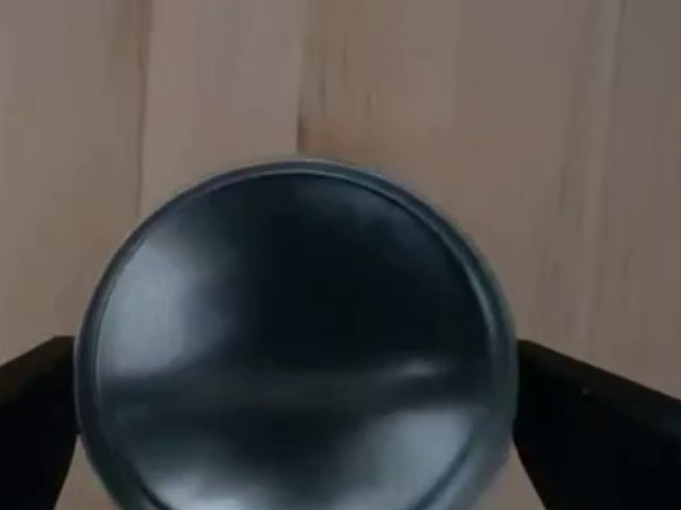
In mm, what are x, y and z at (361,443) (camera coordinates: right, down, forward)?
(3, 27, 92)

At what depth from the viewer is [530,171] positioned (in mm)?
206

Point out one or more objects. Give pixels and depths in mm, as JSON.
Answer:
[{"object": "silvery-topped can", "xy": [295, 379], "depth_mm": 92}]

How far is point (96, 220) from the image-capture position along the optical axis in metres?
0.187

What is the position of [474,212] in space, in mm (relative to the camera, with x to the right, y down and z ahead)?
(41, -13, 204)

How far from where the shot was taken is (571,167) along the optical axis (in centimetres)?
20.8

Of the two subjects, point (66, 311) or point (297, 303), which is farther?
point (66, 311)

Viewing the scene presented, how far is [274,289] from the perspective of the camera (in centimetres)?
9.3

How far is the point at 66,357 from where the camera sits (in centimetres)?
8.9

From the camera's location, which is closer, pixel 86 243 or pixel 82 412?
pixel 82 412

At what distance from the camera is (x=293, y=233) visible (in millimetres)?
94

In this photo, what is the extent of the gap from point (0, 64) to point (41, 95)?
0.051 ft

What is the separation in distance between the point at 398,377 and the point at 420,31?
136 mm

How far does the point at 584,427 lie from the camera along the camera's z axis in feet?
0.292

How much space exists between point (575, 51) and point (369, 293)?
5.76 inches

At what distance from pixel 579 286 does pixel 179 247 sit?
15.5cm

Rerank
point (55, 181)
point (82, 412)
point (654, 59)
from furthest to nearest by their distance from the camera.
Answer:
point (654, 59)
point (55, 181)
point (82, 412)

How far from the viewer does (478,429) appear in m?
0.094
